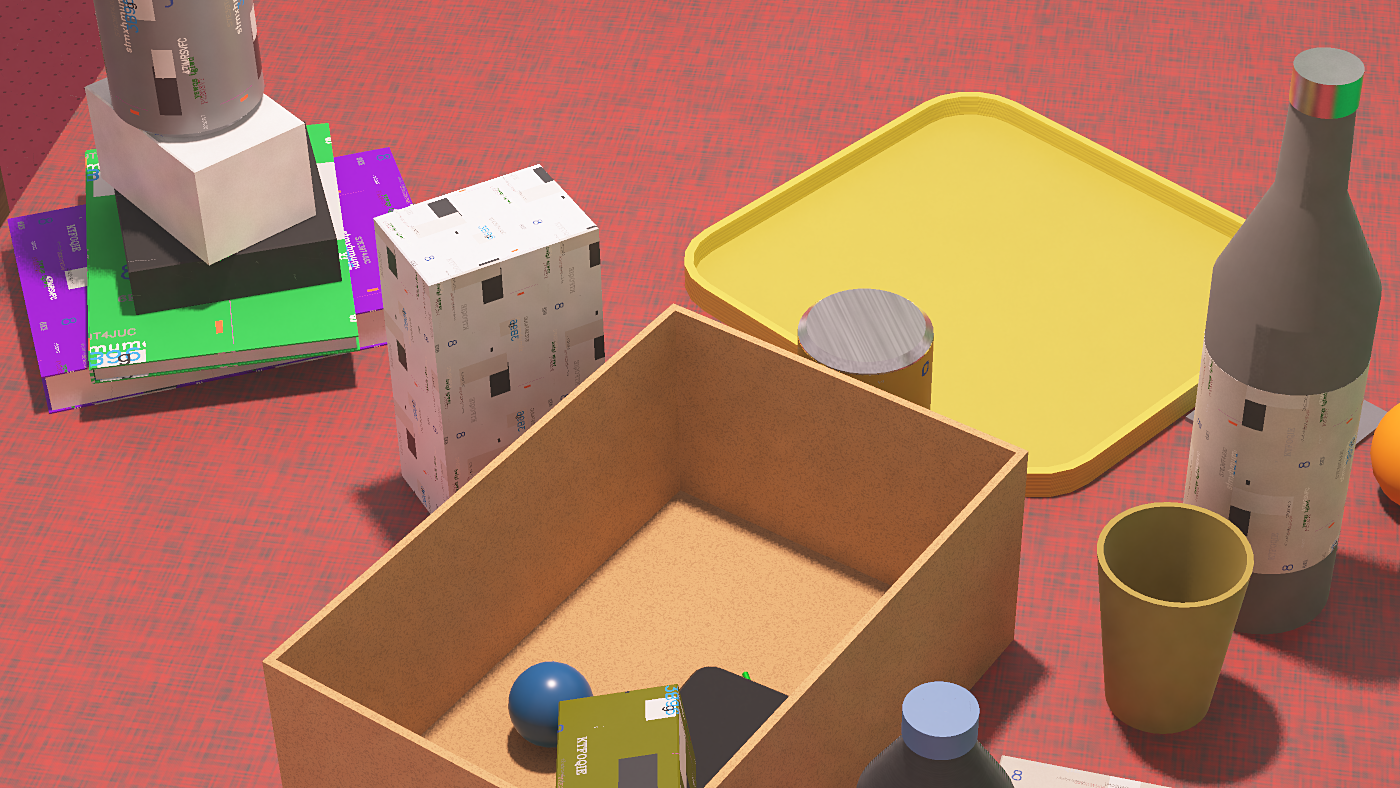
<question>Which sits closer to the camera, the cup at x=1160, y=637 or point x=1139, y=182, in this frame?</question>
<answer>the cup at x=1160, y=637</answer>
<question>What depth does the camera see the ball at x=544, y=699 at? Measure in feet.</question>
<answer>about 4.2 ft</answer>
<question>Looking from the camera, how much further away is point x=121, y=99 than point x=441, y=564? Measure in feet.</question>
<answer>about 0.7 ft</answer>
